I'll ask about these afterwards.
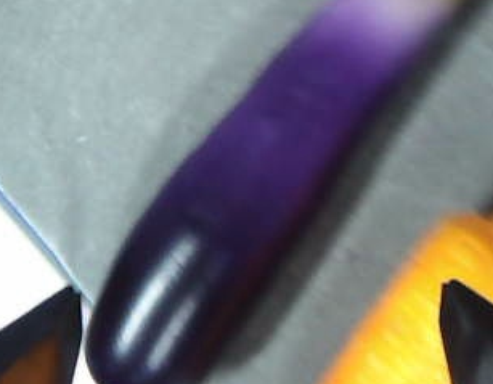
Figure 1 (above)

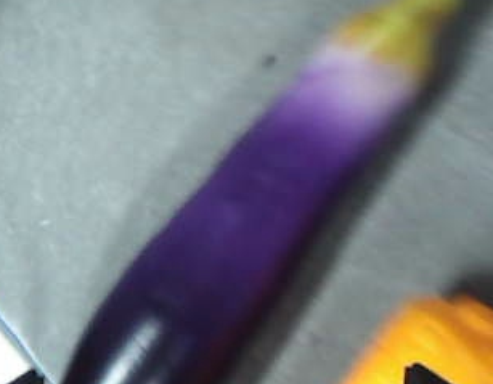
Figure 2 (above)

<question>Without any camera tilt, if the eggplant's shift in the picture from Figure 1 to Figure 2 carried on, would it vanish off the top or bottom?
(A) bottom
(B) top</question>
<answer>A</answer>
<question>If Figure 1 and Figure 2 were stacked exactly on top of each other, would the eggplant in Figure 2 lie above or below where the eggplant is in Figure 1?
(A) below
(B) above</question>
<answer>A</answer>
